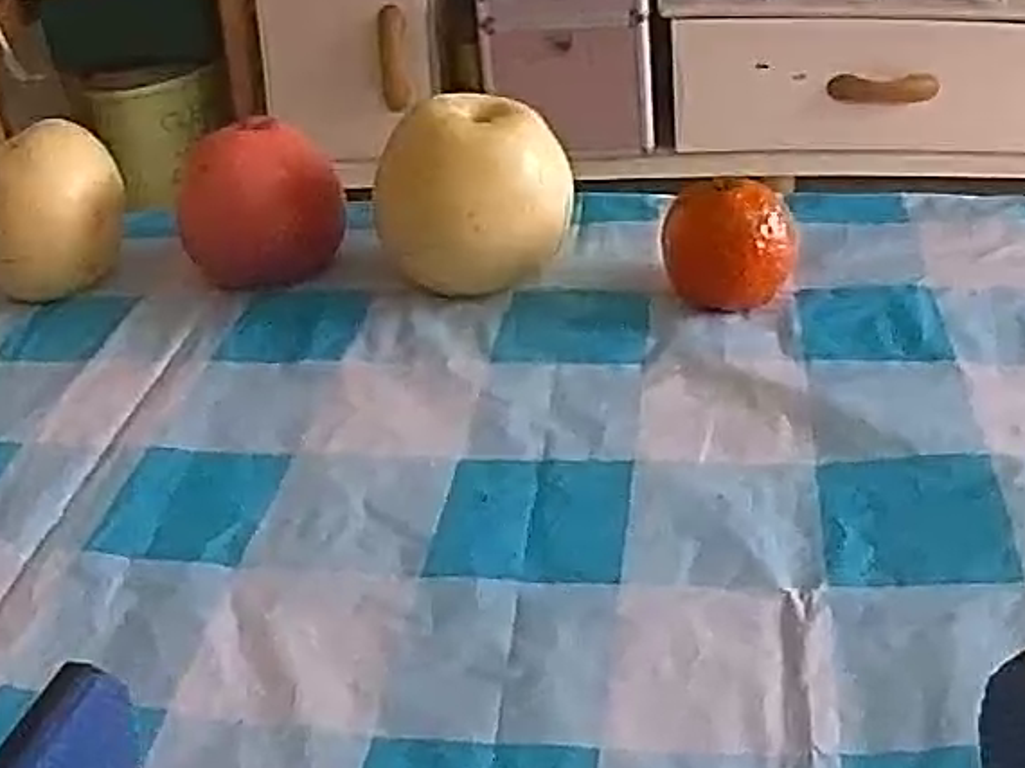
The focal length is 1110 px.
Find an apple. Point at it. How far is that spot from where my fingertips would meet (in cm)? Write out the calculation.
Where the fingertips would meet: at (579, 675), depth: about 12.9 cm
Apple: at (473, 187), depth: about 41.5 cm
Ahead = object depth - fingertip depth = 41.5 - 12.9 = 28.6 cm
Right of the fingertips: about -3.7 cm
Down from the fingertips: about -10.5 cm
Distance = sqrt(ahead^2 + right^2 + down^2) = sqrt(28.6^2 + (-3.7)^2 + (-10.5)^2) = 30.7 cm
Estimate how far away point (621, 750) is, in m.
0.250
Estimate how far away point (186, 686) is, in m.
0.273
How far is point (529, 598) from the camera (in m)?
0.296
